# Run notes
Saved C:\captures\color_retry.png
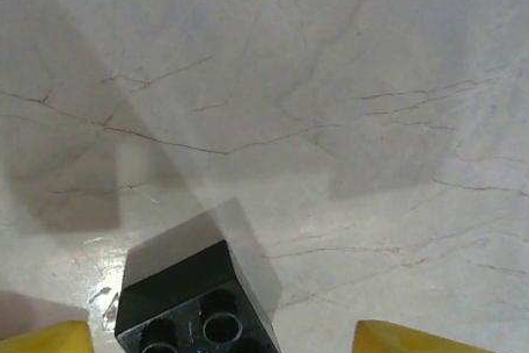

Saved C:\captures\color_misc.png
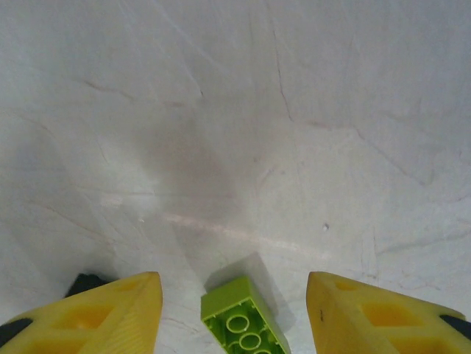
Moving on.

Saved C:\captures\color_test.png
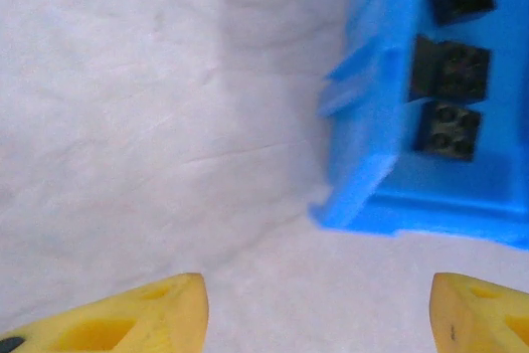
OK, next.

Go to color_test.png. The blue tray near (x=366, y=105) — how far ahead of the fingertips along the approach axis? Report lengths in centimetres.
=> 6.6 centimetres
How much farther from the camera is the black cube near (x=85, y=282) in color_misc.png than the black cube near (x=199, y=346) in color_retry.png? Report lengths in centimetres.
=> 4.8 centimetres
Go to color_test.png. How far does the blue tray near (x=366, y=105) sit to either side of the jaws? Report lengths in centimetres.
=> 1.8 centimetres to the right
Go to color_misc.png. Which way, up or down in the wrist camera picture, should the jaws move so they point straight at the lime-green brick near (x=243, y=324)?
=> down
